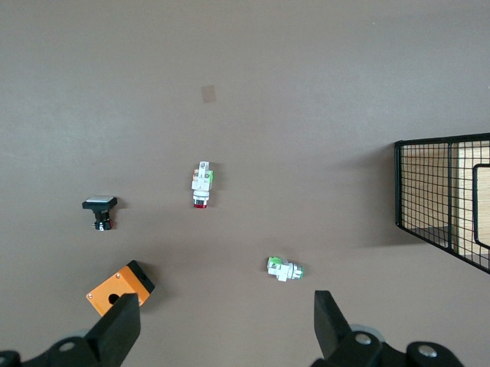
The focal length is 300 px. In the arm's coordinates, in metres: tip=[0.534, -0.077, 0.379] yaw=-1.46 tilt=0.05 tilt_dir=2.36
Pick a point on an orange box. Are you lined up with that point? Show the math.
Orange box: pixel (120, 287)
Going straight down, the gripper lands at: (250, 194)
Error right in the image ~ -0.227 m
Error up in the image ~ -0.150 m
Image right, in the arm's axes = (cos(yaw), sin(yaw)) = (cos(-1.46), sin(-1.46)) = (0.111, -0.994)
Image up, in the arm's axes = (-sin(yaw), cos(yaw)) = (0.994, 0.111)
Move = error right * image right + error up * image up = -0.227 * (0.111, -0.994) + (-0.150) * (0.994, 0.111) = (-0.174, 0.209) m
Target = tip + move = (0.534, -0.077) + (-0.174, 0.209) = (0.360, 0.132) m
Length of the move = sqrt((-0.174)**2 + 0.209**2) = 0.272 m
Lined up (within 0.02 m)? 0.272 >= 0.02, so no
